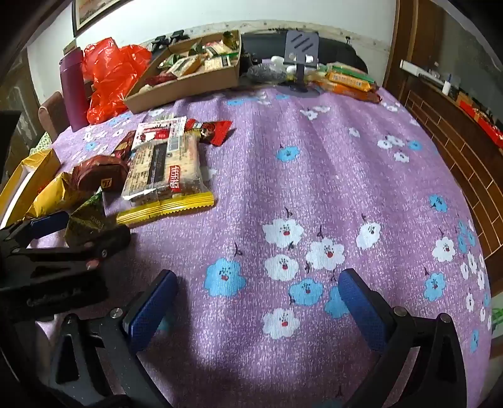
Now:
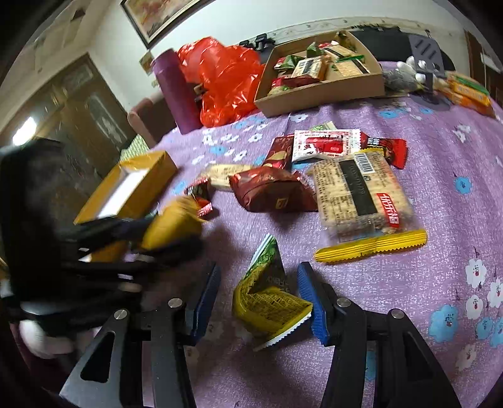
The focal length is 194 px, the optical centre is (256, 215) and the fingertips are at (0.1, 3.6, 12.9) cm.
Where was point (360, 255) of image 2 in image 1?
[149, 217]
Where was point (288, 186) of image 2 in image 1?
[110, 168]
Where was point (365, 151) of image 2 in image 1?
[183, 134]
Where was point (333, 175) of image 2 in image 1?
[145, 156]
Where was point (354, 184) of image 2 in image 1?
[156, 161]
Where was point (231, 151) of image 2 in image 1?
[98, 146]
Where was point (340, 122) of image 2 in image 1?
[186, 113]
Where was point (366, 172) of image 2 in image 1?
[171, 151]
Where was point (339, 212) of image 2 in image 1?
[135, 183]
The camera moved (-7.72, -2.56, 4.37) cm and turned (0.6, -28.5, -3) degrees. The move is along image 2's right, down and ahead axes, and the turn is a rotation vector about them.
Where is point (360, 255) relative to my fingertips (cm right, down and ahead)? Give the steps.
Same point in image 1: (149, 217)
Lens distortion: too large to triangulate
Depth ≈ 11.3 cm
Right of the camera ≈ 6.9 cm
Down from the camera ≈ 2.7 cm
From the fingertips = (right, down, depth) - fingertips = (6.9, 2.7, 11.3) - (0.1, 3.6, 12.9) = (6.8, -0.9, -1.6) cm
Between the fingers? no
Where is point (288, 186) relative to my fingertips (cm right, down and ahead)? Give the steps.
Same point in image 1: (110, 168)
Lens distortion: too large to triangulate
Depth ≈ 14.6 cm
Right of the camera = (x - centre x) * depth / focal length = (288 - 256) * 14.6 / 194 = 2.4 cm
Down from the camera = (y - centre y) * depth / focal length = (186 - 215) * 14.6 / 194 = -2.2 cm
From the fingertips = (right, down, depth) - fingertips = (2.4, -2.2, 14.6) - (0.1, 3.6, 12.9) = (2.3, -5.8, 1.7) cm
Between the fingers? no
